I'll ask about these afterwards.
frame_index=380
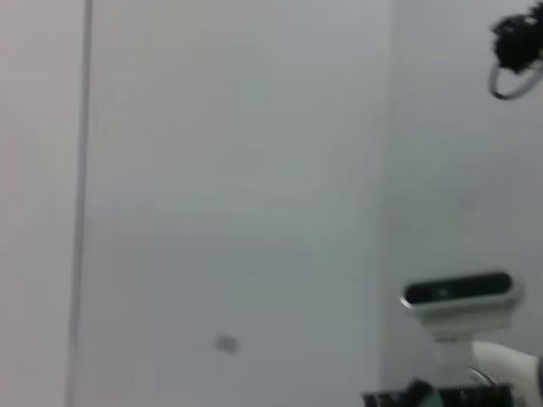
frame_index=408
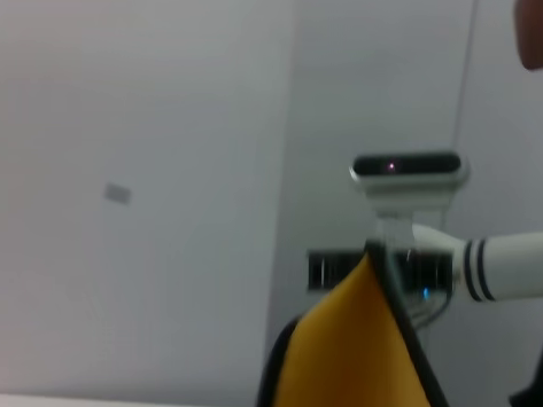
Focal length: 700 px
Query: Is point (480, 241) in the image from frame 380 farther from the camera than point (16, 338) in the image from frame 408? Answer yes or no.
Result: yes
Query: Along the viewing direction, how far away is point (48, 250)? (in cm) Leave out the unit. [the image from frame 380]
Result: 85.6
